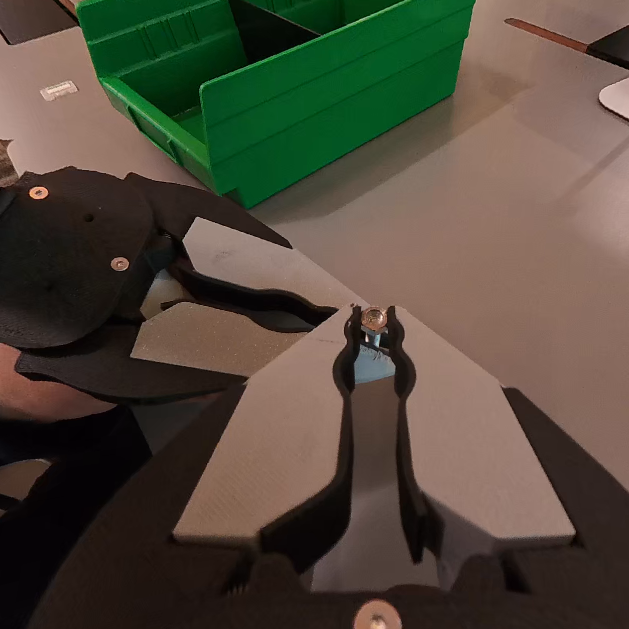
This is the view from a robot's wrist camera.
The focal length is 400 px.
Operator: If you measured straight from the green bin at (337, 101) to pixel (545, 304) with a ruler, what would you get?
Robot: 23.1cm
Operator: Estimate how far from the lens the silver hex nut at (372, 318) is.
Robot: 14.3cm
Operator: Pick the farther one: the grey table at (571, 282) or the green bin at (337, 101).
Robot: The green bin
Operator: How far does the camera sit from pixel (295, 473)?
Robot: 7.3cm
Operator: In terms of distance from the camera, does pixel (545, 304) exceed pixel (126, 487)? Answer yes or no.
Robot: Yes
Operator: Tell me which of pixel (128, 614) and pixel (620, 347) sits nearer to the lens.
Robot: Pixel (128, 614)
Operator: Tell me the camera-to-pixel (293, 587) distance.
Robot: 5.5cm
